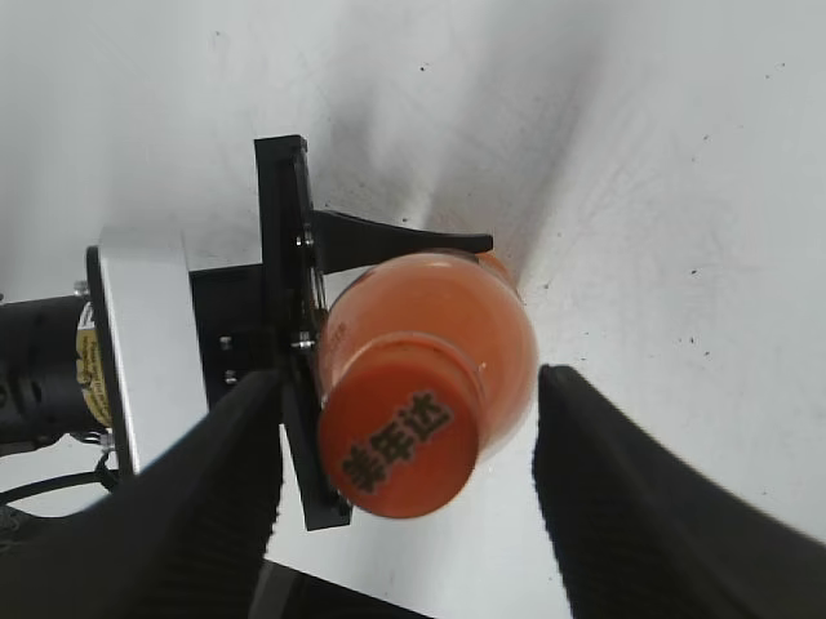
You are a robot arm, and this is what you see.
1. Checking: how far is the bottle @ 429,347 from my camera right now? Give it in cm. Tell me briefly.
Maybe 12.3 centimetres.
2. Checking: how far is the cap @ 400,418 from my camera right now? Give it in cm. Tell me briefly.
Maybe 11.1 centimetres.
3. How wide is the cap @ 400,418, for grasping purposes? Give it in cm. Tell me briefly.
About 2.8 centimetres.
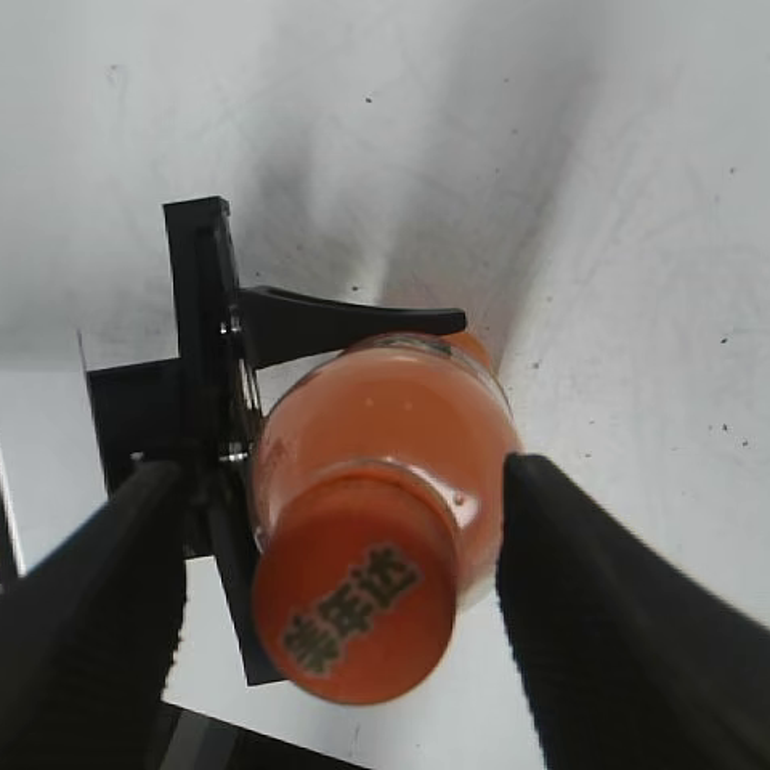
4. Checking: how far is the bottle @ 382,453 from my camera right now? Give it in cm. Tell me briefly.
Maybe 14.2 centimetres.
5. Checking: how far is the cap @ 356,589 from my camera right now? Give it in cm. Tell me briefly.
Maybe 10.9 centimetres.
